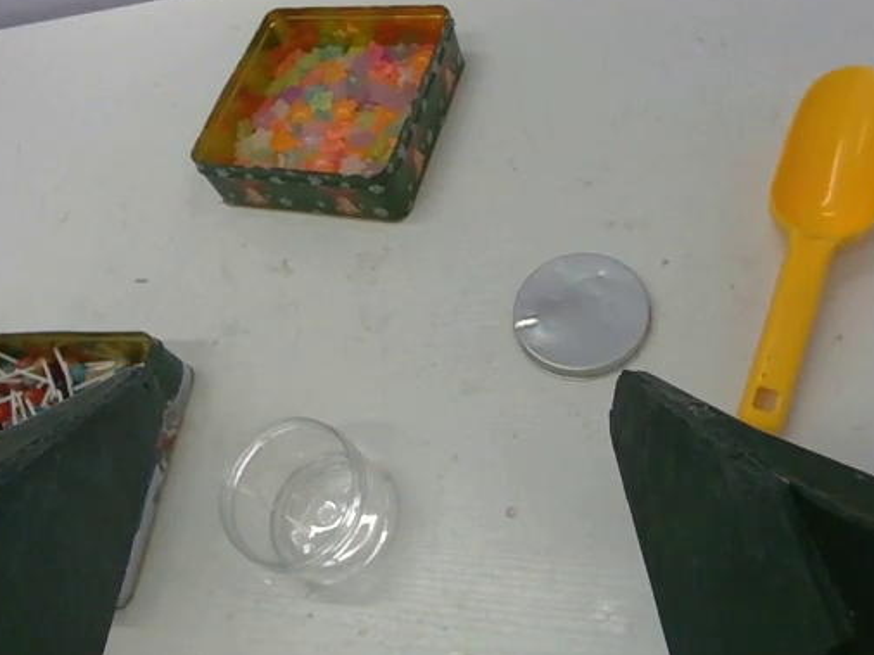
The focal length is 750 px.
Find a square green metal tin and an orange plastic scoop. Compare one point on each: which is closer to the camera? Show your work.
Square green metal tin: pixel (327, 199), depth: about 55.5 cm
Orange plastic scoop: pixel (819, 206), depth: about 41.6 cm
Depths: 41.6 < 55.5
Closer: orange plastic scoop
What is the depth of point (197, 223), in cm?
61.5
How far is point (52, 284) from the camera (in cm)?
62.8
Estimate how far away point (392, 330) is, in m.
0.509
